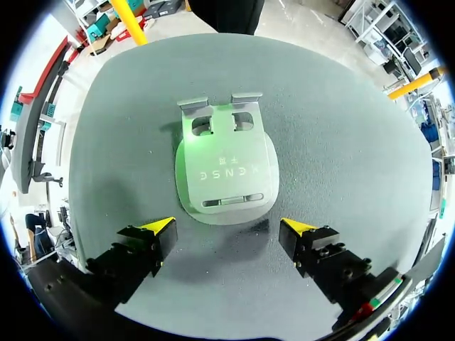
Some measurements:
Along the camera's viewing axis, the phone stand is 102 mm out.
The phone stand is roughly 84 mm across.
